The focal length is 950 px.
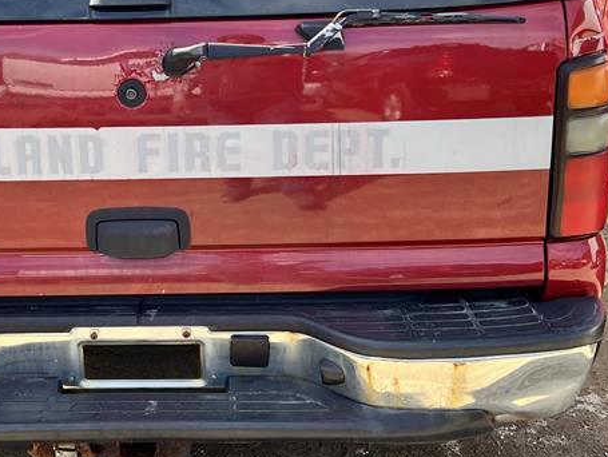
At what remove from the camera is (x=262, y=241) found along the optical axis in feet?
7.03

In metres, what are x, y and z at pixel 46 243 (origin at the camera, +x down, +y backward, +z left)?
(0.04, -2.10, 0.58)

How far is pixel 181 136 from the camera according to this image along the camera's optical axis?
2028 millimetres

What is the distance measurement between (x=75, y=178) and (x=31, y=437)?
0.57 m

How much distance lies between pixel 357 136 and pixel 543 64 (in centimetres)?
42

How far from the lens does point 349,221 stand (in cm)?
214

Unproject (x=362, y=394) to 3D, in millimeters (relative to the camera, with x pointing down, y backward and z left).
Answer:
(357, -2126, -122)

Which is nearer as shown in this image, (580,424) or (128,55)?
(128,55)

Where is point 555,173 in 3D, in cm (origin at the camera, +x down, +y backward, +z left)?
(-13, -217, -55)

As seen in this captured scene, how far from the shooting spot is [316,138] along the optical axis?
6.77ft

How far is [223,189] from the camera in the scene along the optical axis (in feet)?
6.84

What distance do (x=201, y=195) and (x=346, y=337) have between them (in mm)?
437

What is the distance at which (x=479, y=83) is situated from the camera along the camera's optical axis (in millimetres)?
2072

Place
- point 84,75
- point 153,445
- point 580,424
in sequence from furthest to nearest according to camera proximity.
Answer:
point 580,424 → point 153,445 → point 84,75

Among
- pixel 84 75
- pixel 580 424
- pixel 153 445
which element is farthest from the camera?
pixel 580 424

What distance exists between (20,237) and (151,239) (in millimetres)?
296

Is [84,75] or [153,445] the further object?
[153,445]

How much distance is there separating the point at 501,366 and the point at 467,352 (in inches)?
3.5

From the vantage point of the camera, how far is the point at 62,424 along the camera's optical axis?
6.68 ft

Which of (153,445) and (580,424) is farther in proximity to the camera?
(580,424)

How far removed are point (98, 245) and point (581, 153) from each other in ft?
3.58

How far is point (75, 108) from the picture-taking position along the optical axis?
1.98 metres

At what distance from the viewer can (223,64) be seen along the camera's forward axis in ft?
6.54
